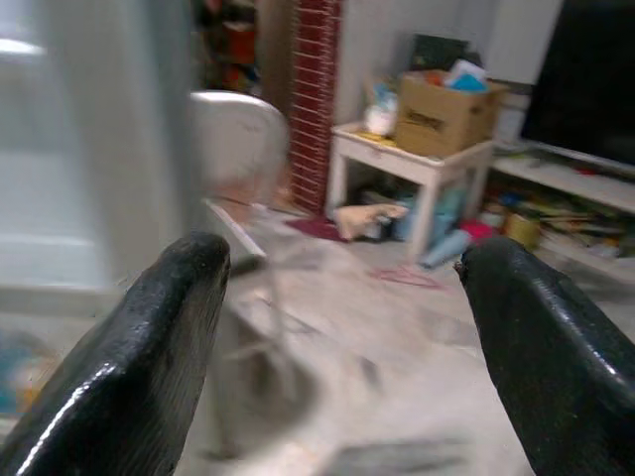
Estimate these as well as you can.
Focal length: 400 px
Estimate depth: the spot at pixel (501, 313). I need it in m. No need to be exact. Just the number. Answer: 0.08
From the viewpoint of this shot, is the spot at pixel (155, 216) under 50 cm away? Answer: yes
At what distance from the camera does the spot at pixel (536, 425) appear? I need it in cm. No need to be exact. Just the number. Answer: 7
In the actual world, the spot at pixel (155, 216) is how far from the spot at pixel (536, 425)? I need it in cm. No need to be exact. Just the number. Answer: 36
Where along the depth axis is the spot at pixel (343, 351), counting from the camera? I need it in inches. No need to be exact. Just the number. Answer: 44
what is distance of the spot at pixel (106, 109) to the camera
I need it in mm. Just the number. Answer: 299
